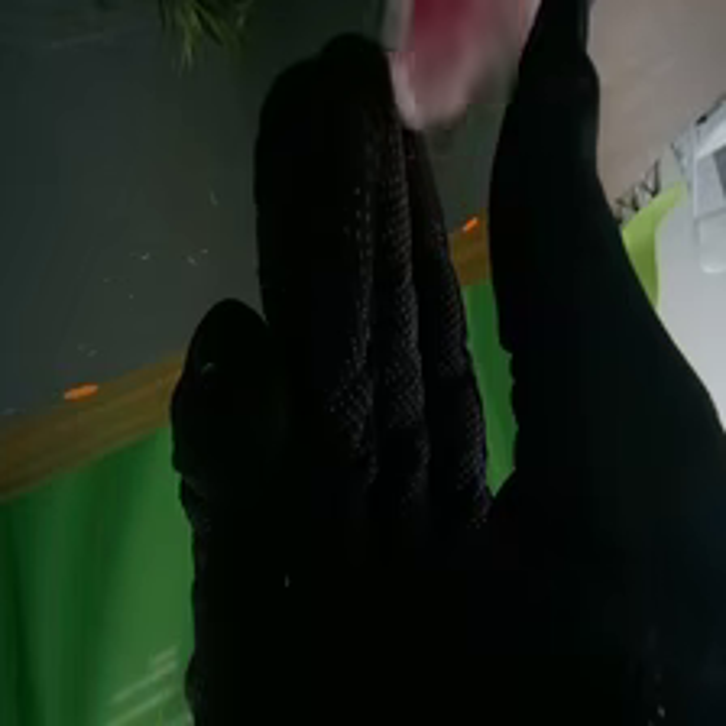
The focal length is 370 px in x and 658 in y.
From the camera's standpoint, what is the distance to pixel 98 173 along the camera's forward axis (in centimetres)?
13.4

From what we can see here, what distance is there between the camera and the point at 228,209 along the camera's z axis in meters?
0.176

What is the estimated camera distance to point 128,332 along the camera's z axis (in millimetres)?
217

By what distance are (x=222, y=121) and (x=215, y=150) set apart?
0.036 feet

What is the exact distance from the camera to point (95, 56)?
108 mm

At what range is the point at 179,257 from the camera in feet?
0.615

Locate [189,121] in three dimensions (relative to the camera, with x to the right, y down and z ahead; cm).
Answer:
(-6.5, -5.0, 13.5)

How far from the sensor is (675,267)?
233.3 centimetres

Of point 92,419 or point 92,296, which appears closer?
point 92,296

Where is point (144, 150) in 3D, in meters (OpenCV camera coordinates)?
(-0.083, -0.044, 0.136)

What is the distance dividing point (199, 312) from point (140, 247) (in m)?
0.065

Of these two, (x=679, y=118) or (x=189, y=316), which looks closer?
(x=189, y=316)

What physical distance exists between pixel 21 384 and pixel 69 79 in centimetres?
16.4

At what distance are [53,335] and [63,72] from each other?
12.2 centimetres

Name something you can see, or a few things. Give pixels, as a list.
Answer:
- green sprig [202,21]
- pink flower [445,53]

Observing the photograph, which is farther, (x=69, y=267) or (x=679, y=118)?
(x=679, y=118)

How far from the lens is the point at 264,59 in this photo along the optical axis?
13.0 centimetres

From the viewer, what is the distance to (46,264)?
156 mm
